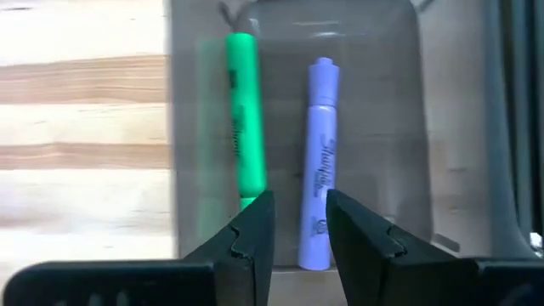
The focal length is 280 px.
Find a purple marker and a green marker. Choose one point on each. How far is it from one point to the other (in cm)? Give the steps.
Purple marker: at (314, 250), depth ≈ 16.4 cm
Green marker: at (242, 55), depth ≈ 16.1 cm
Gap across the image ≈ 12.3 cm
Depth gap = 16.4 - 16.1 = 0.3 cm
Straight-line distance = √(gap across the image² + depth gap²) = √(12.3² + 0.3²) = 12.3 cm
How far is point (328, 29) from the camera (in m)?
0.176
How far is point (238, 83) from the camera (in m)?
0.161
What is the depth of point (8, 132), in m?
0.182
